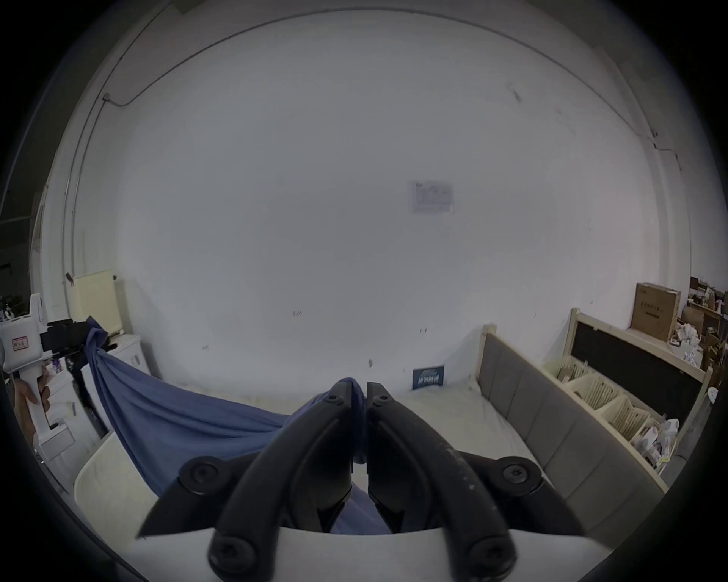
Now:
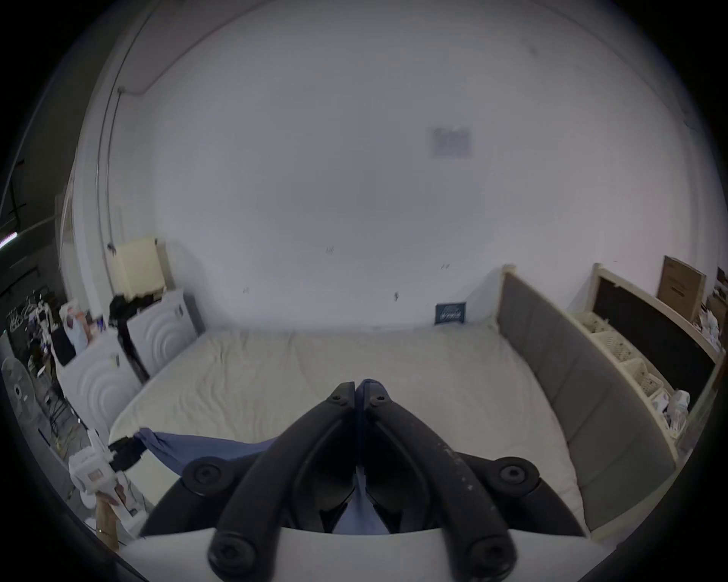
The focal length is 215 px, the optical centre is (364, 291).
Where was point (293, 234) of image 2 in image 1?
[257, 293]
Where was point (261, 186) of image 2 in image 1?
[223, 234]
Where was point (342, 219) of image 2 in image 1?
[312, 280]
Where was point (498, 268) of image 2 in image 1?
[478, 329]
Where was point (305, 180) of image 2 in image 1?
[272, 233]
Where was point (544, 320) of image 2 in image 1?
[533, 388]
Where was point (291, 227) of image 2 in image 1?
[255, 285]
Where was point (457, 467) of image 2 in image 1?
on the gripper
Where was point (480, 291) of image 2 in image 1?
[459, 353]
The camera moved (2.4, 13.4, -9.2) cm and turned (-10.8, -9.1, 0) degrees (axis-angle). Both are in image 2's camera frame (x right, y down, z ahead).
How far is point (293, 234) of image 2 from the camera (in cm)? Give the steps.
Match in image 1: (257, 293)
Lens distortion: too large to triangulate
Depth ≈ 113.4 cm
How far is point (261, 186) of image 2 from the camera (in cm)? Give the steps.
Match in image 1: (223, 234)
Lens distortion: too large to triangulate
Depth ≈ 104.6 cm
